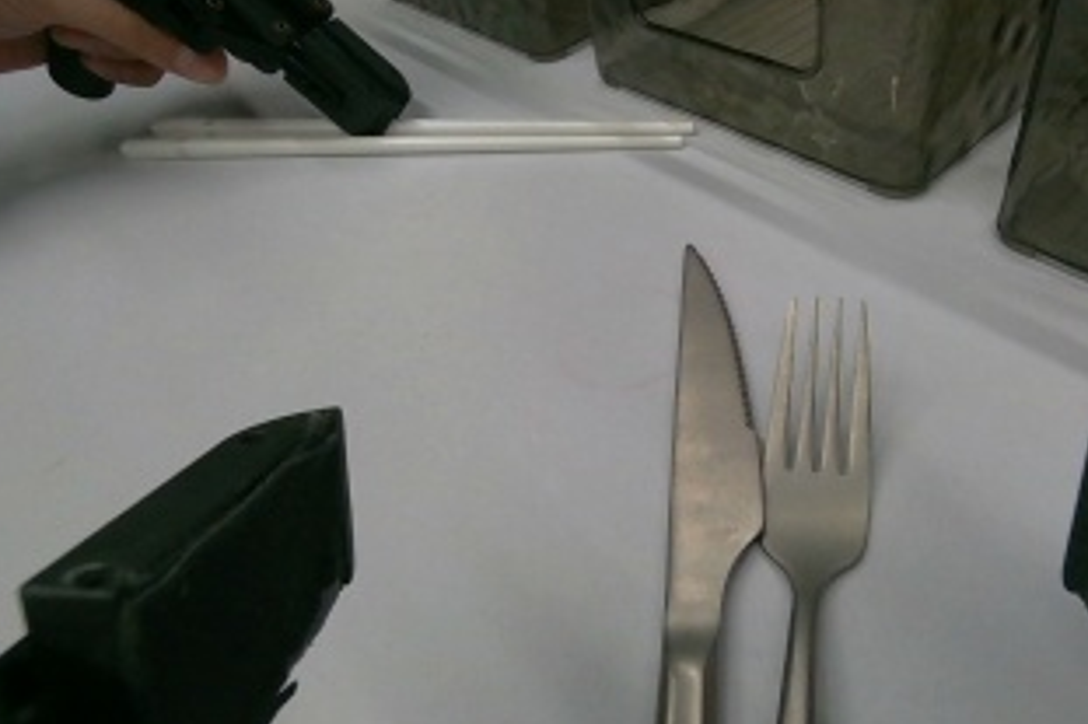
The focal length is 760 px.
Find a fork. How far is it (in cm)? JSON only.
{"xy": [816, 480], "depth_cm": 16.9}
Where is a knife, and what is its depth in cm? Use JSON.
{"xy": [715, 456], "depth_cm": 17.6}
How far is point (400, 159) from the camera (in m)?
0.292
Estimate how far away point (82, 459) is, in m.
0.211
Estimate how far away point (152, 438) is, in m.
0.212
